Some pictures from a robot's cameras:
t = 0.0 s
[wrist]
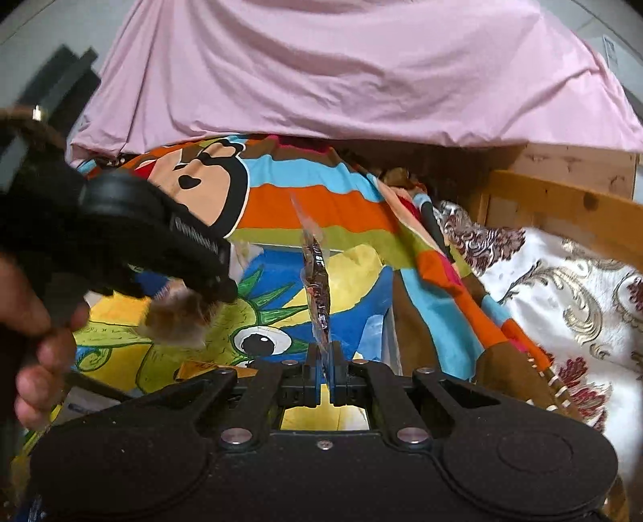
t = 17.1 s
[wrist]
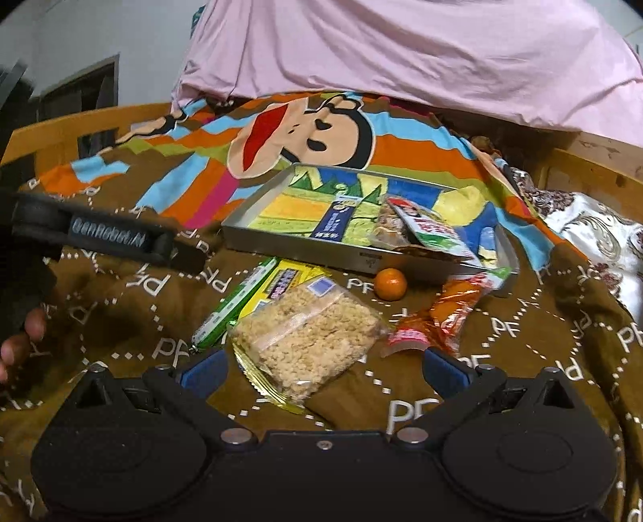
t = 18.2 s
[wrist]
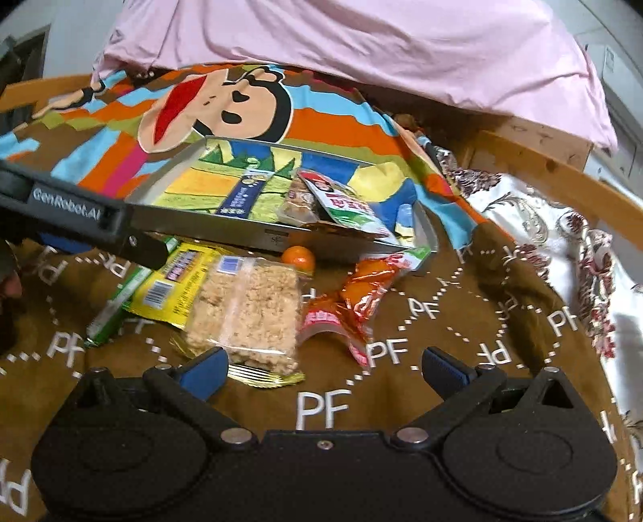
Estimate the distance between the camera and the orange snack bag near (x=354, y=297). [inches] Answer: About 8.8 inches from the camera.
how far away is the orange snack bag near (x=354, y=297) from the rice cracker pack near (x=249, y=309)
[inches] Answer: Approximately 3.0 inches.
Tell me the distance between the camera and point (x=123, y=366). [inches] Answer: Depth: 6.0 inches.
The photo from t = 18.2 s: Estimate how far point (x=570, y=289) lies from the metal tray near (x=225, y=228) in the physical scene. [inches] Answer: My estimate is 14.9 inches.
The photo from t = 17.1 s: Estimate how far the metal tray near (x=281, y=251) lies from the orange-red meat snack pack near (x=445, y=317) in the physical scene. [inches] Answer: ~7.9 inches
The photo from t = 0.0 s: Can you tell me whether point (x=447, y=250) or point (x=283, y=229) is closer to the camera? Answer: Looks like point (x=447, y=250).
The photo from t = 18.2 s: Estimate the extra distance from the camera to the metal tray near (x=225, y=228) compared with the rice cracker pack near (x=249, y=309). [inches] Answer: Roughly 3.5 inches.
